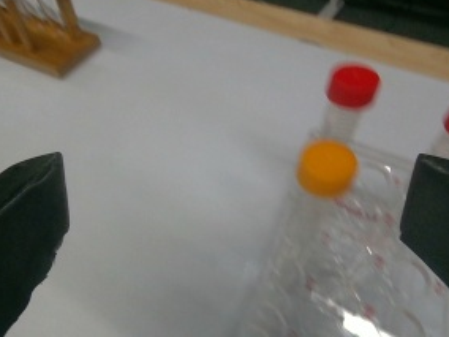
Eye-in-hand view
the cap at (328, 162) physical width = 0.8 inches
sensor-to-cap at (328, 162) distance = 4.9 inches
